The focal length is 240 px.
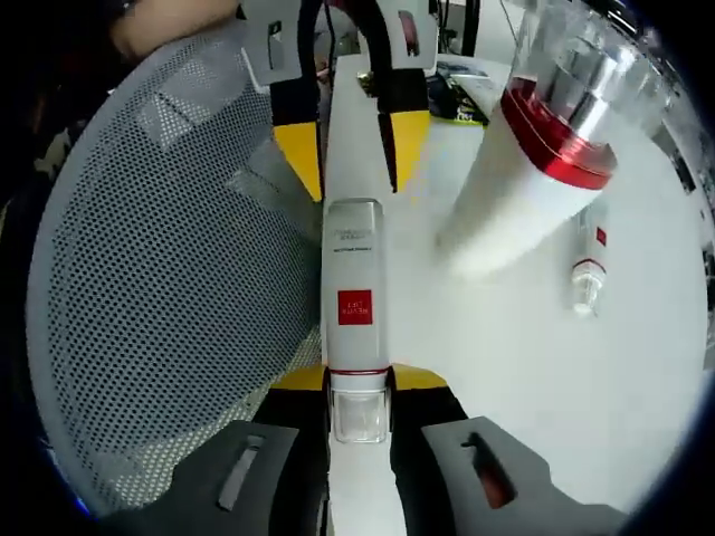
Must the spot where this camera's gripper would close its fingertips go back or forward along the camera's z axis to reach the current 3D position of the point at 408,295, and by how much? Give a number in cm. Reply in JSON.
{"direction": "forward", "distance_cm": 3.1}

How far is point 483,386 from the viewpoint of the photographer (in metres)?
0.133

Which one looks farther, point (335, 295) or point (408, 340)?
point (408, 340)

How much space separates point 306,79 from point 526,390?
23.7cm

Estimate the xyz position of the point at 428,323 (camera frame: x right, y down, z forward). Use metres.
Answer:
(0.046, 0.040, 0.151)

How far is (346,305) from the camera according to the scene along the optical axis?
106mm

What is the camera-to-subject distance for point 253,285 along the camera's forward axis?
0.148 meters

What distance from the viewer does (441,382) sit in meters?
0.082

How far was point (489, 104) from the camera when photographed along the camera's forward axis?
0.183m

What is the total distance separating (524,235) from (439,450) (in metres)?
0.082

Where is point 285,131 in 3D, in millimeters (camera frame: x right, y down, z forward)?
(-35, -63, 95)

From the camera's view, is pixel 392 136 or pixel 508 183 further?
pixel 392 136

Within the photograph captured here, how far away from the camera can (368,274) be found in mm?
109

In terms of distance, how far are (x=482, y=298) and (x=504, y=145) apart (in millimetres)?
120

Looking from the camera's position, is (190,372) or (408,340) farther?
(408,340)

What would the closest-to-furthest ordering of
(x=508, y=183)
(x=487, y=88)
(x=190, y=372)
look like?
1. (x=508, y=183)
2. (x=190, y=372)
3. (x=487, y=88)

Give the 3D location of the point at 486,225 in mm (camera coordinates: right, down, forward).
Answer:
(53, -16, 88)

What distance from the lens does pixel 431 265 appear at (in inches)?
6.37

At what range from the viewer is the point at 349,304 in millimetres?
106

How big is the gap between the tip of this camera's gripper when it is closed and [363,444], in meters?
0.073

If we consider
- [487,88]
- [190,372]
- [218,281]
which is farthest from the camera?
[487,88]

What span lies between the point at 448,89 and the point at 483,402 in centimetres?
31.8

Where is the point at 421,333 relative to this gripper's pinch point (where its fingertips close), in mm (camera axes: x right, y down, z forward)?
(30, -9, 22)

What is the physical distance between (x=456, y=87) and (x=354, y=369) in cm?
31.0

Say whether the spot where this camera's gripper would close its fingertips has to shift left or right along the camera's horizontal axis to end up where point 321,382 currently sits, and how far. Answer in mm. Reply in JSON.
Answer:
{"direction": "left", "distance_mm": 27}

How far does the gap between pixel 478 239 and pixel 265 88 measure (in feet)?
0.407

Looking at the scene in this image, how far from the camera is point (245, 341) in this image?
0.439 feet
